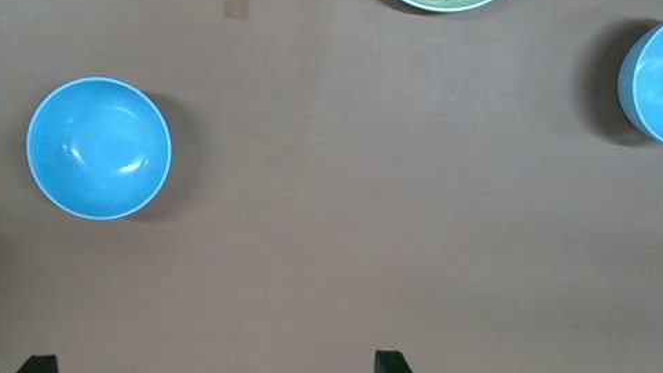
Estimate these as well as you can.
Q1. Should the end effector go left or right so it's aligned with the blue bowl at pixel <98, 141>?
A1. left

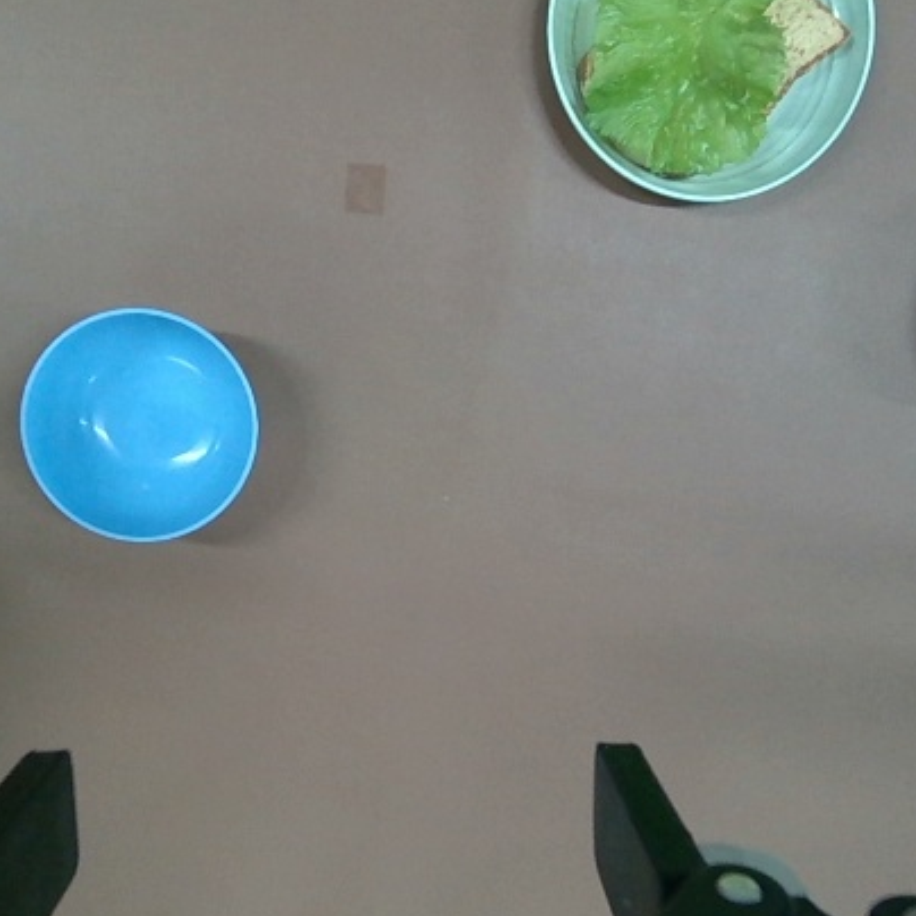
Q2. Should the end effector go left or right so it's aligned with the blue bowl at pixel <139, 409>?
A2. left

